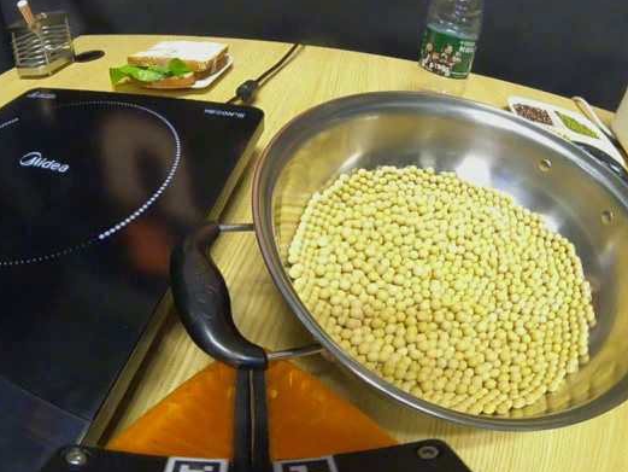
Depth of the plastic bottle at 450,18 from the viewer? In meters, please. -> 0.341 meters.
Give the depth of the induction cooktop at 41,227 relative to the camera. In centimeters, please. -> 18.4 centimeters.
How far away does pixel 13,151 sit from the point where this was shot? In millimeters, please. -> 231 millimeters.
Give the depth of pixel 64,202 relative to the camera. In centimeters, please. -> 20.2 centimeters.
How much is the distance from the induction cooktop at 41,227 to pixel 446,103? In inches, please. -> 13.0 inches.
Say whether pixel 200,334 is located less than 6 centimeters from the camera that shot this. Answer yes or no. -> No.
